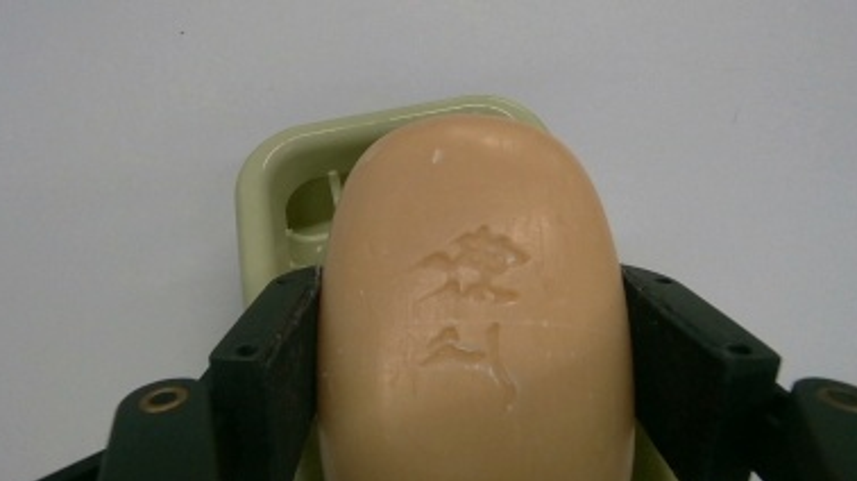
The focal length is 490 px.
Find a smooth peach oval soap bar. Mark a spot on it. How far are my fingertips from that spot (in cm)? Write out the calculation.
Where the fingertips would meet: at (459, 305), depth ≈ 11.4 cm
Smooth peach oval soap bar: at (474, 391), depth ≈ 7.2 cm
Ahead = object depth - fingertip depth = 7.2 - 11.4 = -4.2 cm
Right of the fingertips ≈ -0.1 cm
Down from the fingertips ≈ 1.0 cm
Distance = √(ahead² + right² + down²) = √((-4.2)² + (-0.1)² + 1.0²) = 4.3 cm
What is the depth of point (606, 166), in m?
0.168
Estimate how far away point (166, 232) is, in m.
0.156
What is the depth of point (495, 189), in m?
0.083
